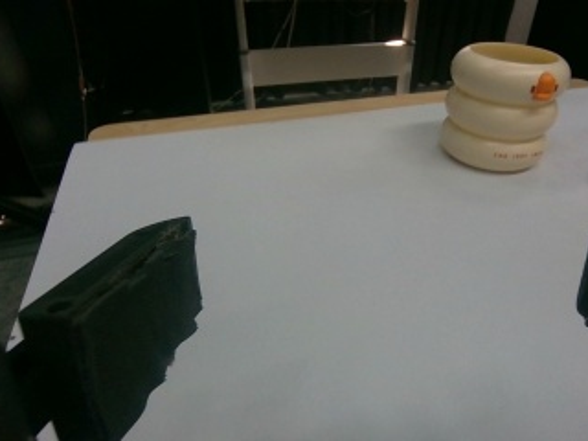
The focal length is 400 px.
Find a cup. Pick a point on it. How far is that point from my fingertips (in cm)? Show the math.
Where the fingertips would meet: pixel (384, 247), depth ≈ 11.4 cm
Cup: pixel (509, 76), depth ≈ 32.8 cm
Ahead = object depth - fingertip depth = 32.8 - 11.4 = 21.4 cm
Right of the fingertips ≈ 12.2 cm
Down from the fingertips ≈ -12.7 cm
Straight-line distance = √(ahead² + right² + down²) = √(21.4² + 12.2² + (-12.7)²) = 27.7 cm
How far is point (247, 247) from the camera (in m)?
0.278
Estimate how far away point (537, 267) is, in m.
0.273
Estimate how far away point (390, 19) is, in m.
1.954
